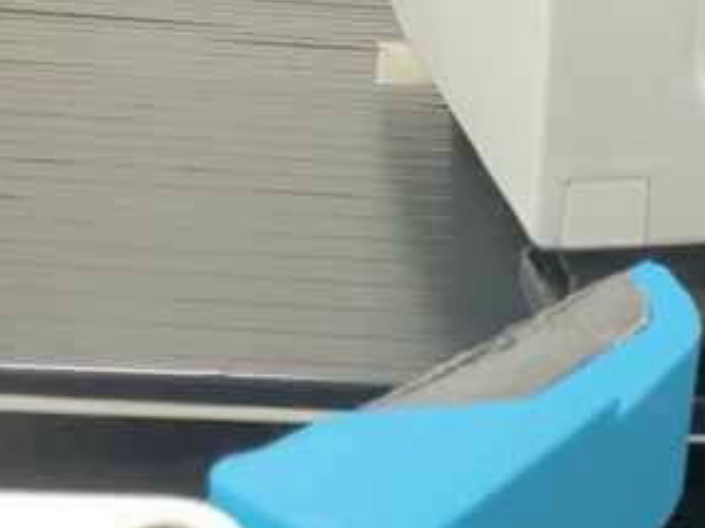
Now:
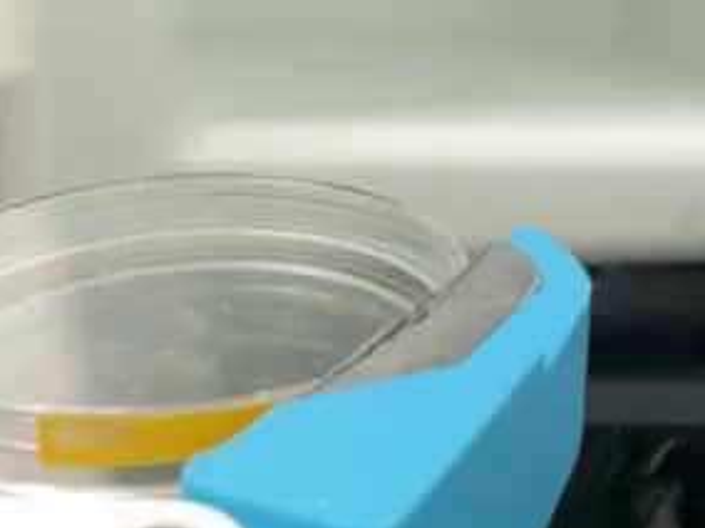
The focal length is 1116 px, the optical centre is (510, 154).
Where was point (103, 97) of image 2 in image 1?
[620, 51]
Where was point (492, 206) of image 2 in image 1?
out of view
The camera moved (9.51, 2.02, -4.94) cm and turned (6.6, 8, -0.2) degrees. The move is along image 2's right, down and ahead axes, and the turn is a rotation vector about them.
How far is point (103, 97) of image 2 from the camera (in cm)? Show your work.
Same point in image 1: (620, 51)
Lens distortion: small
Without the rotation = (620, 51) rotated by (-6.6, -8, 0.2) degrees = (464, 180)
Parallax in x = 464 − 103 = 361 px
Pixels from centre = 464 − 510 = -46 px
Depth = (focal length × move right − pixels from centre × move ahead) / parallax = (1116 × 9.51 − (-46) × (-4.94)) / 361 = (10613.16 − 227.24) / 361 = 10385.92 / 361 = 28.8 cm
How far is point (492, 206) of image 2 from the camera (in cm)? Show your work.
Same point in image 1: out of view, so can't triangulate
Depth ≈ 33.2 cm
